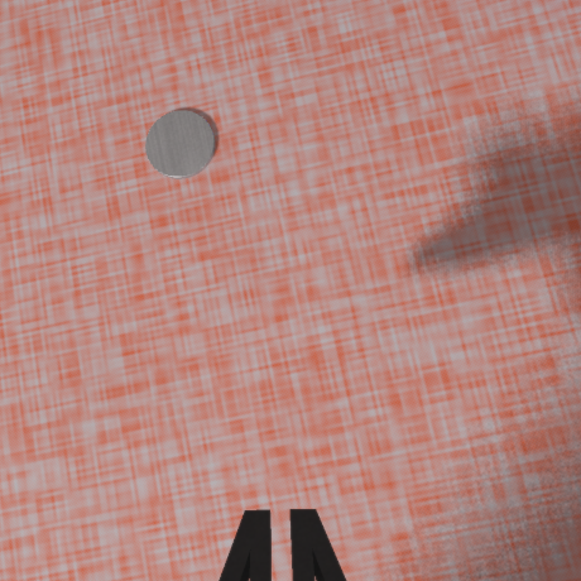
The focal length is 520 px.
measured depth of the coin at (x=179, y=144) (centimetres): 17
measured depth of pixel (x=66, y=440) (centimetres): 16
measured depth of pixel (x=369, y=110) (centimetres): 17
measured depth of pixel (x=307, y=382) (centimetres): 16
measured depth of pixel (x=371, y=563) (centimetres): 15
